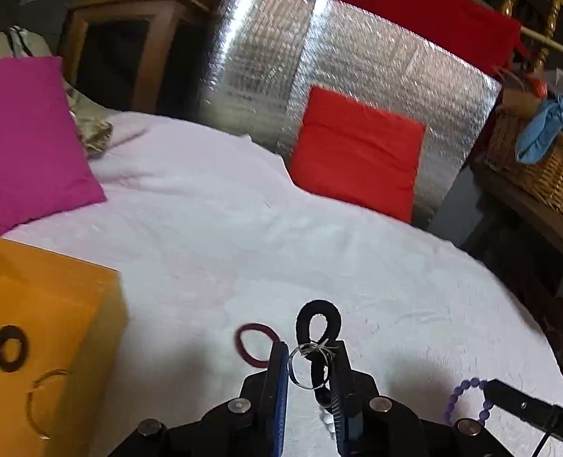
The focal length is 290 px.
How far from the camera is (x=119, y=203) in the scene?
44.5cm

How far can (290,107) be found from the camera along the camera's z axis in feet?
3.099

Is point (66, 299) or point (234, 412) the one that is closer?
point (234, 412)

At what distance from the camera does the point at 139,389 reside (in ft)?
0.626

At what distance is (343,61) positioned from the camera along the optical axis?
33.18 inches

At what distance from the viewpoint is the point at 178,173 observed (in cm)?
54.1

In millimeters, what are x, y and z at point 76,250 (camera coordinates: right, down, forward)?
(-262, 17, 305)

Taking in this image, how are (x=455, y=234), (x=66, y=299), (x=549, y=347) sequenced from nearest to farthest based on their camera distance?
1. (x=66, y=299)
2. (x=549, y=347)
3. (x=455, y=234)

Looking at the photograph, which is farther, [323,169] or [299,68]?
[299,68]

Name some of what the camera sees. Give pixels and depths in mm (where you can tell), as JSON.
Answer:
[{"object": "wicker basket", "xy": [551, 177]}, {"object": "purple bead bracelet", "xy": [465, 393]}, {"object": "black ring", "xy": [10, 348]}, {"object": "black fabric band", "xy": [318, 317]}, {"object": "red cushion", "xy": [356, 149], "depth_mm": 827}, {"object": "thin gold bangle", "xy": [43, 400]}]

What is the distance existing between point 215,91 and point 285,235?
727 mm

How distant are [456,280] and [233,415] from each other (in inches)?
23.62

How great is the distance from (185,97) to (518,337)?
119.5cm

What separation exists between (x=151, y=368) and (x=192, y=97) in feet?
3.197

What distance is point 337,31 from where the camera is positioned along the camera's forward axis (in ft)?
2.596

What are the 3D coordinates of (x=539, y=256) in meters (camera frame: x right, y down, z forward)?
(0.939, 0.058, 0.752)

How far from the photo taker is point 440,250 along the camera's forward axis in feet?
2.114

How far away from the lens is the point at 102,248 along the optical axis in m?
0.325
